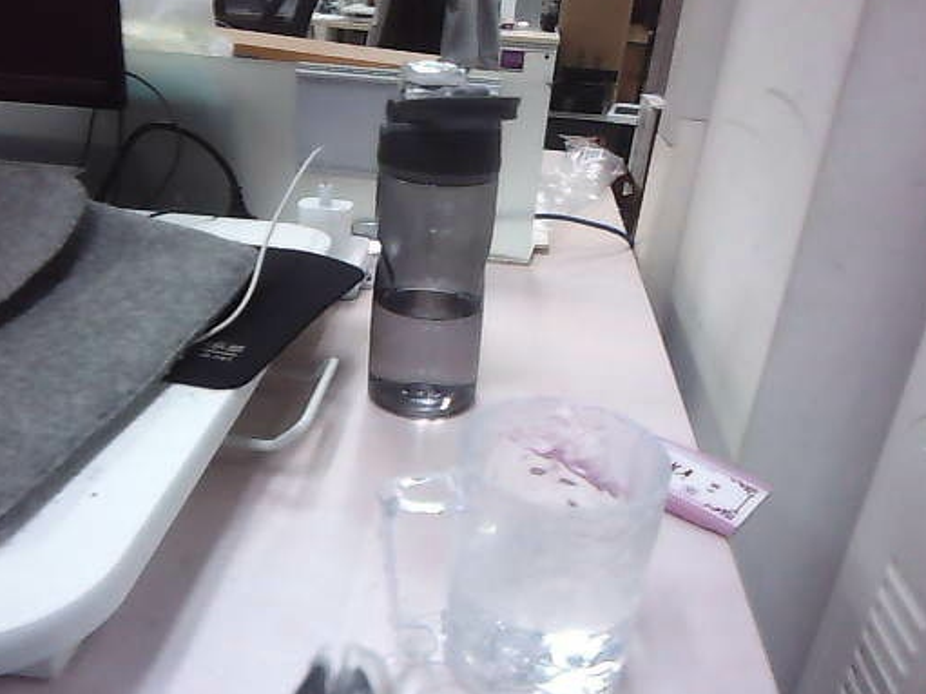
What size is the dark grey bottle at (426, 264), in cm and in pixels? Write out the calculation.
Physical size ≈ 20.5 cm
Edges: (405, 415), (456, 66)
Size in the image = √((456 - 405)² + (415 - 66)²) = 353 px
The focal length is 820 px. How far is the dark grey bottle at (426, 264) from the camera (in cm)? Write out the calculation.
Distance = focal length × physical size / size in the image = 820 × 20.5 / 353 = 47.6 cm
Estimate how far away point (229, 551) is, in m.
0.387
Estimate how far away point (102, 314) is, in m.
0.435
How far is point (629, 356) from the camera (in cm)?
61.2
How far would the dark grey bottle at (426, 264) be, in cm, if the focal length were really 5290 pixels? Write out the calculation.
Distance = focal length × physical size / size in the image = 5290 × 20.5 / 353 = 307.2 cm
